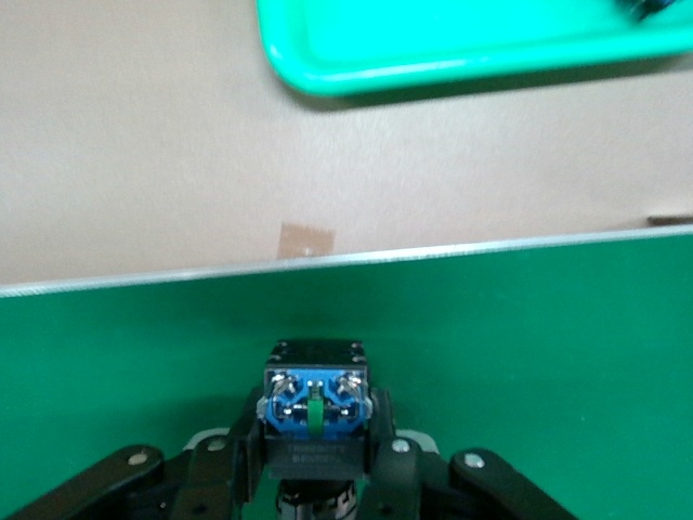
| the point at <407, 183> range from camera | 226 millimeters. |
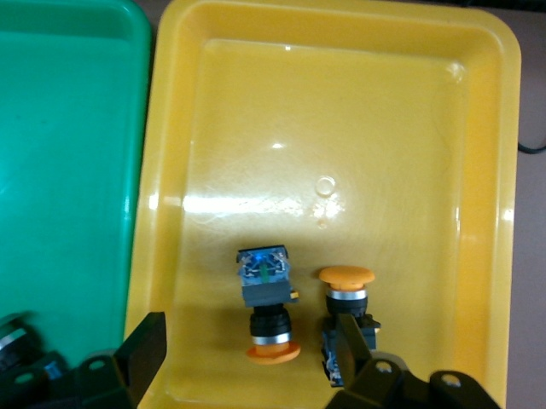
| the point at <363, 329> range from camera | 224 millimeters. |
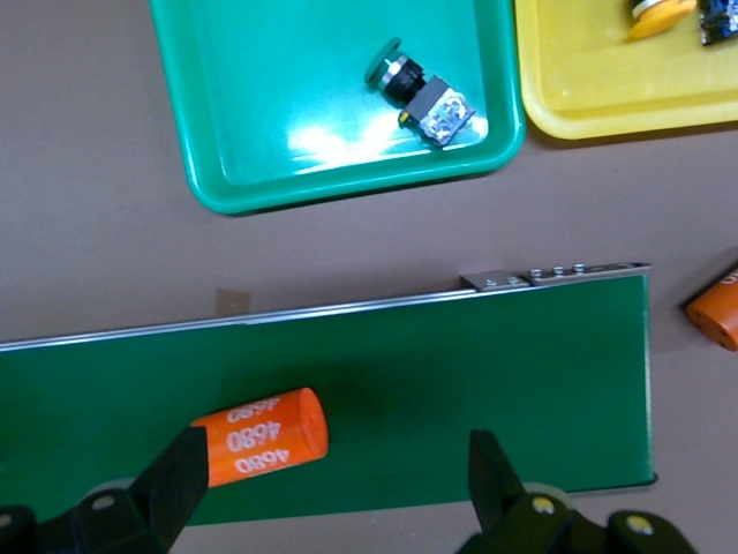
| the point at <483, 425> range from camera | 308 millimeters. |
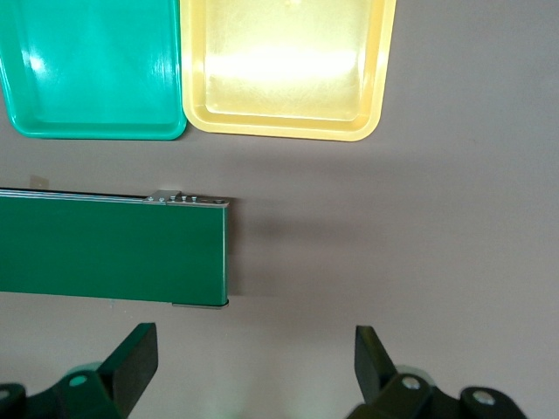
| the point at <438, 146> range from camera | 482 millimeters. |
